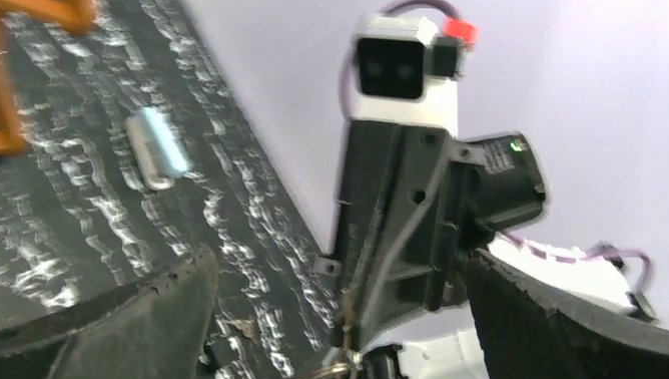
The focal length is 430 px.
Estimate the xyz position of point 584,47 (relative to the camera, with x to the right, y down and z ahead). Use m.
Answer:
(0.390, -0.221, 0.665)

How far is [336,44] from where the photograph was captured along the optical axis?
2.685ft

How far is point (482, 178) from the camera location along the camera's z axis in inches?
11.04

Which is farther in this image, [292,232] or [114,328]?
[292,232]

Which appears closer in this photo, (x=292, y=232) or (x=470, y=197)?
(x=470, y=197)

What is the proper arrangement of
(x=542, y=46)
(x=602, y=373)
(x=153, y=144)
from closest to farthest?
(x=602, y=373) → (x=153, y=144) → (x=542, y=46)

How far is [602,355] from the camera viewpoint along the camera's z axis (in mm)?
69

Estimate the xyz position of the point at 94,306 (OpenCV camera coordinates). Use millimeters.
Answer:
(-50, 24, 91)

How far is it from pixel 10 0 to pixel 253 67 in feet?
1.905

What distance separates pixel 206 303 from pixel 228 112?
71.3 centimetres

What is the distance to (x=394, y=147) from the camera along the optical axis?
23.0cm

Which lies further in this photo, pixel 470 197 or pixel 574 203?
pixel 574 203

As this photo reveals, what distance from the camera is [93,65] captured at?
0.583 metres

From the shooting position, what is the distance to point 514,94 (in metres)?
0.722

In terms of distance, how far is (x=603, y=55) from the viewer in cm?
65.8

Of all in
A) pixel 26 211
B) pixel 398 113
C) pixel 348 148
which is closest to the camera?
pixel 348 148

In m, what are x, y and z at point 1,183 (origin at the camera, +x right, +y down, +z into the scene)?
(-0.310, -0.005, 0.408)

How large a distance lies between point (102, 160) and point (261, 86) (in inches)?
16.72

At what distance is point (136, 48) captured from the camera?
67.6 centimetres

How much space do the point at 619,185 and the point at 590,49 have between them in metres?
0.225

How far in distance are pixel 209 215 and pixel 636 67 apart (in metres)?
0.677

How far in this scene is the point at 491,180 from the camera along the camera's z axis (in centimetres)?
28.1

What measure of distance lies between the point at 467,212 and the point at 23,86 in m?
0.487
